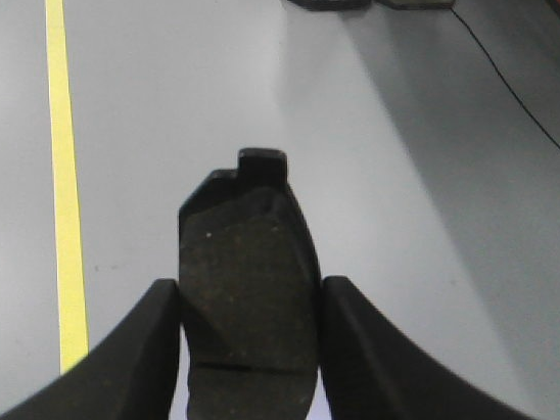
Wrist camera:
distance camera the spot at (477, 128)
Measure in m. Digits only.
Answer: 1.71
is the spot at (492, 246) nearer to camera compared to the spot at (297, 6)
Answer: Yes.
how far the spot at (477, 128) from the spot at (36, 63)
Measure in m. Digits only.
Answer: 1.42
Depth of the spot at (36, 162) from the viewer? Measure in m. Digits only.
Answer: 1.28
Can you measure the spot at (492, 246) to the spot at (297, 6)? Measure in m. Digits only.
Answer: 1.10
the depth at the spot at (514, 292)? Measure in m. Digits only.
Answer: 1.39
